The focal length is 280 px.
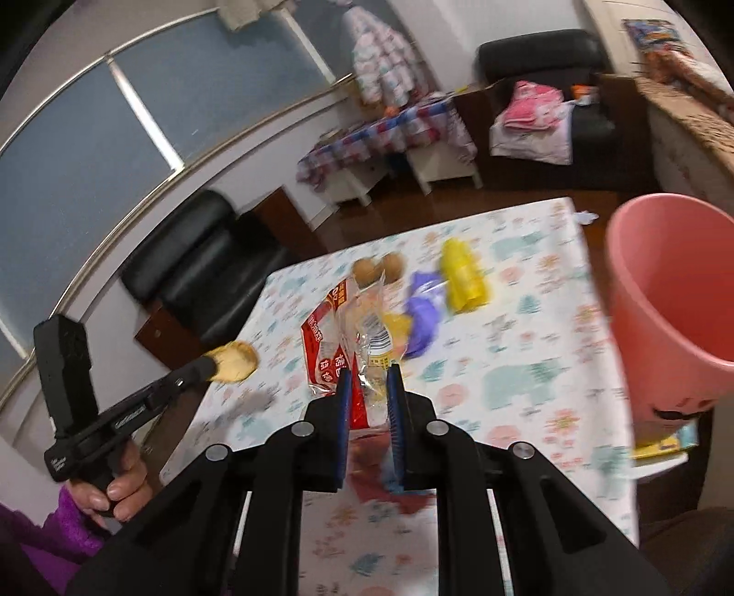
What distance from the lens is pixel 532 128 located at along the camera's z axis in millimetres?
855

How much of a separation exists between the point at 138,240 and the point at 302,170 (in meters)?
1.293

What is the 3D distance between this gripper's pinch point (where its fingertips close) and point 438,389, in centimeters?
11.7

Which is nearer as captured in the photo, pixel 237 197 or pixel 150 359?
pixel 150 359

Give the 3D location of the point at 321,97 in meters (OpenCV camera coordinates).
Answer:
(-0.396, -1.744, 1.929)

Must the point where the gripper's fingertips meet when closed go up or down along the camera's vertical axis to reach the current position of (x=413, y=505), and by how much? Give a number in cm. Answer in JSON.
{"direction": "down", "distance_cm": 10.6}

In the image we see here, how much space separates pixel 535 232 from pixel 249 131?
1.980 meters

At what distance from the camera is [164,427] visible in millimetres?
1259

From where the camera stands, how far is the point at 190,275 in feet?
4.149

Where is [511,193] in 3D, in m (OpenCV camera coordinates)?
(0.719, -0.548, 1.214)

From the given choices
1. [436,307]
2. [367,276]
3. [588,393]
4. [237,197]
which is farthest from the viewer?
[237,197]

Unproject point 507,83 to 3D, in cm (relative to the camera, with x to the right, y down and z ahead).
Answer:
(77.4, -121.6, 107.2)

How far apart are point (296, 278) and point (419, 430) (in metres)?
0.441

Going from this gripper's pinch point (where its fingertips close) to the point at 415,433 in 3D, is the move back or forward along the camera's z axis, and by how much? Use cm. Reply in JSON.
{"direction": "back", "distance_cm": 5.5}

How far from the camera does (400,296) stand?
0.328m

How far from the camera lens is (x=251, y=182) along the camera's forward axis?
1.714 metres

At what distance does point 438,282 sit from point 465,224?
116 millimetres

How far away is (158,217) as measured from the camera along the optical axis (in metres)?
1.285

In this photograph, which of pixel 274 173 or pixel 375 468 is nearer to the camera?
pixel 375 468

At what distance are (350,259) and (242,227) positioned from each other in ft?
3.442

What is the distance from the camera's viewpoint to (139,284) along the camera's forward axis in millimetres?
1123

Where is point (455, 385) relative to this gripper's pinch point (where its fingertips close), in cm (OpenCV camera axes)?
(7.1, 3.2, 8.9)

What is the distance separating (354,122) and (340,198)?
669 millimetres

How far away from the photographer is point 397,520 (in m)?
0.155

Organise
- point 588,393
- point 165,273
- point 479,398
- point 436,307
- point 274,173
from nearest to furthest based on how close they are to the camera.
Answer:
1. point 588,393
2. point 479,398
3. point 436,307
4. point 165,273
5. point 274,173

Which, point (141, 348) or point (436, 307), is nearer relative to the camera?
point (436, 307)

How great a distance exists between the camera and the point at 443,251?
1.006 ft
